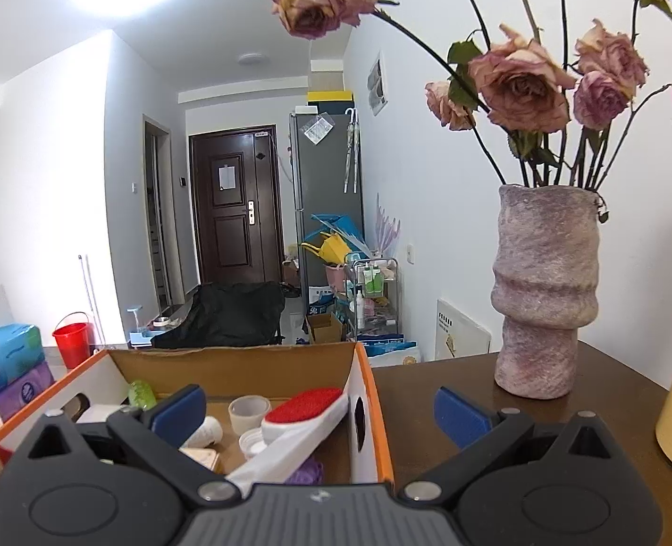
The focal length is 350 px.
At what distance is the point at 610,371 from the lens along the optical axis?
1.235ft

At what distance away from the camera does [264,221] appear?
451.0 cm

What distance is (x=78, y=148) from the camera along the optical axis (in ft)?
6.74

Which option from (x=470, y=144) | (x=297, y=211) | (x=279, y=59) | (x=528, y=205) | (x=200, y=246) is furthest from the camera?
(x=200, y=246)

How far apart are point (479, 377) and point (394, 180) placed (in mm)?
1640

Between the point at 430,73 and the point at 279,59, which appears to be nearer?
the point at 430,73

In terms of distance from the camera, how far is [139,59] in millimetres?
2588

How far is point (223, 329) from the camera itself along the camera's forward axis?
62.03 inches

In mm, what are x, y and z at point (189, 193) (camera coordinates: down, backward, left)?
(-1083, -4303, 1916)

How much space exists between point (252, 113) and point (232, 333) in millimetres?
3598

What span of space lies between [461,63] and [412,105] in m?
1.38

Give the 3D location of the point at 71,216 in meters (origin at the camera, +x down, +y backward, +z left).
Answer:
(-0.489, -2.132, 2.029)

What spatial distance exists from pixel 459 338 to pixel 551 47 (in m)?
0.95

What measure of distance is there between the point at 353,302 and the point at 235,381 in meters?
1.65

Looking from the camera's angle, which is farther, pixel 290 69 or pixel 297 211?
pixel 290 69

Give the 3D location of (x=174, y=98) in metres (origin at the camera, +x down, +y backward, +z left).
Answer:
(-2.257, -3.724, 1.993)

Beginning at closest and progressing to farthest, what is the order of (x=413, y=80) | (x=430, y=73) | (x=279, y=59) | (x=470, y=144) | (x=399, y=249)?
1. (x=470, y=144)
2. (x=430, y=73)
3. (x=413, y=80)
4. (x=399, y=249)
5. (x=279, y=59)

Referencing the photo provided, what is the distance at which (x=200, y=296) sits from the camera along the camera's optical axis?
5.326 ft

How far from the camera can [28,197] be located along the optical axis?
2033mm

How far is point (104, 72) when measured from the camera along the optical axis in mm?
1981

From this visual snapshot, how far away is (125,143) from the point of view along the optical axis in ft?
8.17

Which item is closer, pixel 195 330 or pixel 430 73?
pixel 430 73

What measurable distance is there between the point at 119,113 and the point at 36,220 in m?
1.13
